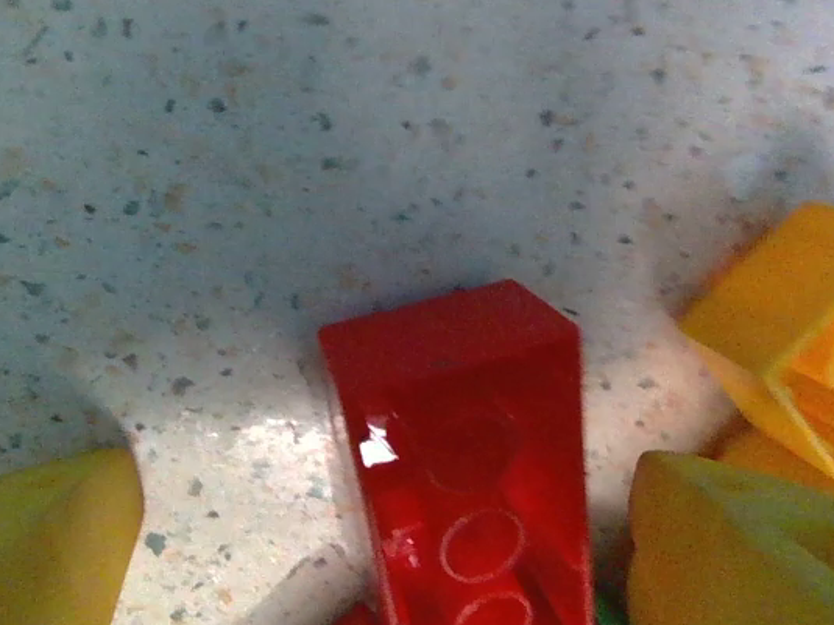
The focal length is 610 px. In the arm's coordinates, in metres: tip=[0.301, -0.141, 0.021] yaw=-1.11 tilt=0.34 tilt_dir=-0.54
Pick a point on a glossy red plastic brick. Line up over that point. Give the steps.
Glossy red plastic brick: at (460, 466)
Spot straight below the gripper: (382, 483)
Error right in the picture ≈ 0.007 m
Error up in the picture ≈ 0.010 m
Picture right, in the arm's axes = (cos(yaw), sin(yaw)) = (cos(-1.11), sin(-1.11)) = (0.445, -0.896)
Picture up, in the arm's axes = (-sin(yaw), cos(yaw)) = (0.896, 0.445)
Move = error right * picture right + error up * picture up = 0.007 * (0.445, -0.896) + 0.010 * (0.896, 0.445) = (0.012, -0.002) m
Target = tip + move = (0.301, -0.141) + (0.012, -0.002) = (0.313, -0.143) m
Distance to move = sqrt(0.012^2 + (-0.002)^2) = 0.012 m
Lined up before moving (within 0.02 m)? 0.012 < 0.02, so yes
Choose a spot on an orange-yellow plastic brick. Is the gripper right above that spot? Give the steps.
Orange-yellow plastic brick: at (803, 326)
Spot straight below the gripper: (382, 483)
Error right in the picture ≈ 0.061 m
Error up in the picture ≈ 0.024 m
Picture right, in the arm's axes = (cos(yaw), sin(yaw)) = (cos(-1.11), sin(-1.11)) = (0.445, -0.896)
Picture up, in the arm's axes = (-sin(yaw), cos(yaw)) = (0.896, 0.445)
Move = error right * picture right + error up * picture up = 0.061 * (0.445, -0.896) + 0.024 * (0.896, 0.445) = (0.049, -0.044) m
Target = tip + move = (0.301, -0.141) + (0.049, -0.044) = (0.350, -0.185) m
Distance to move = sqrt(0.049^2 + (-0.044)^2) = 0.066 m
Lined up (within 0.02 m)? 0.066 >= 0.02, so no
